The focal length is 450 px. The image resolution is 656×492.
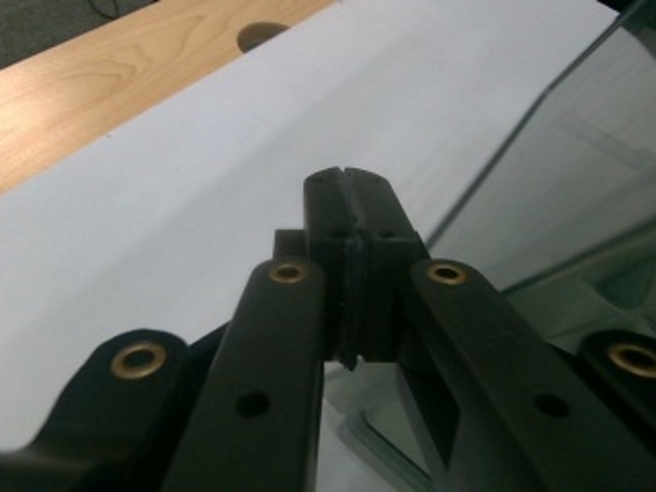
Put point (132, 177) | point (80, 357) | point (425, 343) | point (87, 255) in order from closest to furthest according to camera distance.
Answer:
point (425, 343) → point (80, 357) → point (87, 255) → point (132, 177)

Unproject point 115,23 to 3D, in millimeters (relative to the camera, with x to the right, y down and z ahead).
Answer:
(-145, -152, 295)

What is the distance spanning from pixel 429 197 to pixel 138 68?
19.9cm

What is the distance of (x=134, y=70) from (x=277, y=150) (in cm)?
12.0

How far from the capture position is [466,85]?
298mm

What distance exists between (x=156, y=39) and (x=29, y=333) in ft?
0.706

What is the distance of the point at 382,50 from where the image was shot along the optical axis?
0.987 feet

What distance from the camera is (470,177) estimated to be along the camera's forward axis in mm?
253

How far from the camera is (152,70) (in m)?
0.278

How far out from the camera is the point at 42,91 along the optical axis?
0.252 metres

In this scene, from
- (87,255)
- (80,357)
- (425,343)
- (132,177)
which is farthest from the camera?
(132,177)

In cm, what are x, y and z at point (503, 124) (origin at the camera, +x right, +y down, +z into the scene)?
(11.0, -7.7, 28.4)

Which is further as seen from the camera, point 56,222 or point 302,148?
point 302,148

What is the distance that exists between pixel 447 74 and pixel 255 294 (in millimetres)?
273

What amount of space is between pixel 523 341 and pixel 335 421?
11.9 cm

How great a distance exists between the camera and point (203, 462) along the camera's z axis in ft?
0.151

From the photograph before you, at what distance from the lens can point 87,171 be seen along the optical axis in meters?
0.206

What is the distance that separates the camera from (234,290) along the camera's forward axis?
19.2cm

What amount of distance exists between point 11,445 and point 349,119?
218 mm

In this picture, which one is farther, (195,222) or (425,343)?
(195,222)

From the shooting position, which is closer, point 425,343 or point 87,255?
point 425,343

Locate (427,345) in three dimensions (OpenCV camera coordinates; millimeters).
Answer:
(16, 17, 75)

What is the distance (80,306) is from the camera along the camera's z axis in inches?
6.87
